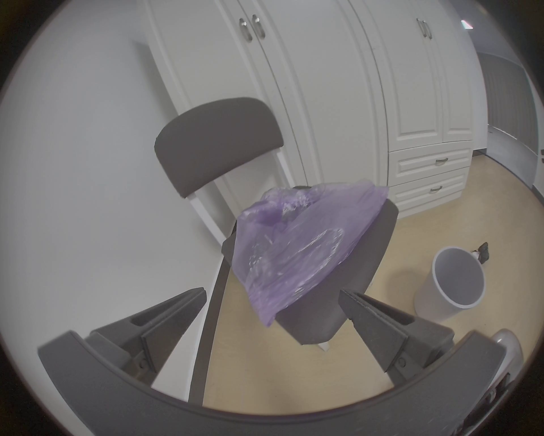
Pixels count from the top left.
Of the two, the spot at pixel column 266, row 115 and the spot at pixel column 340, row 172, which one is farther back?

the spot at pixel column 340, row 172

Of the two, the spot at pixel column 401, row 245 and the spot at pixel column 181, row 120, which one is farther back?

the spot at pixel column 401, row 245

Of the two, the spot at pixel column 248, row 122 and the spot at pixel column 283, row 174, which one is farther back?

the spot at pixel column 283, row 174

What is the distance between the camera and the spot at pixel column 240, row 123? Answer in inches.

~14.8 inches

